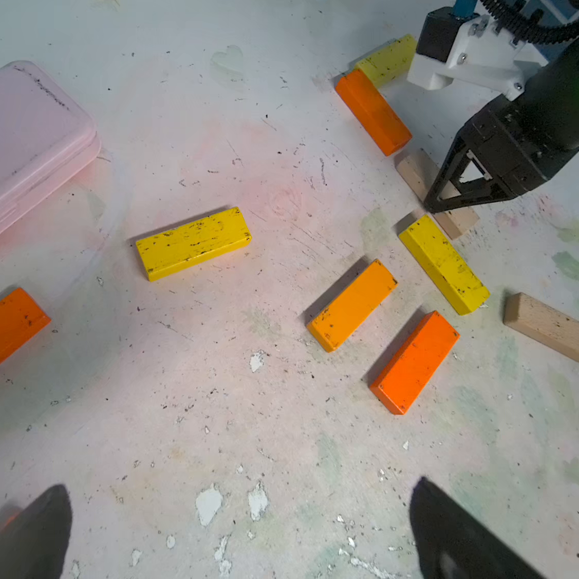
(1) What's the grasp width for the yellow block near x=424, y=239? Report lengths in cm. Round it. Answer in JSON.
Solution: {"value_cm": 3}
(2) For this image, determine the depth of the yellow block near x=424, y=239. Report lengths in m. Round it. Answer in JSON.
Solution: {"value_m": 0.31}
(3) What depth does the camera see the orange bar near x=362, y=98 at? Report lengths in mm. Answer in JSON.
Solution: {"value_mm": 341}
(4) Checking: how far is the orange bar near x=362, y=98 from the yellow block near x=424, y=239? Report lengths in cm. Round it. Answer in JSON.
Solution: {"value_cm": 14}
